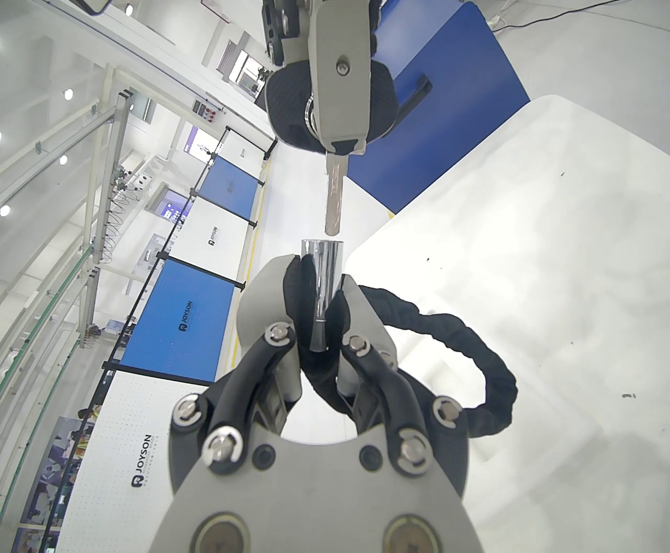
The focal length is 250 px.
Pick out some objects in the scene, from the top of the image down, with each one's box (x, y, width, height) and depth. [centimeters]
- blue partition panel: [348, 0, 181, 213], 50.1 cm
- white partition panel: [218, 130, 47, 48], 539.5 cm
- blue partition panel: [198, 157, 60, 62], 471.4 cm
- white partition panel: [170, 197, 79, 83], 388.8 cm
- blue partition panel: [121, 259, 113, 123], 280.2 cm
- white partition panel: [58, 372, 147, 181], 174.5 cm

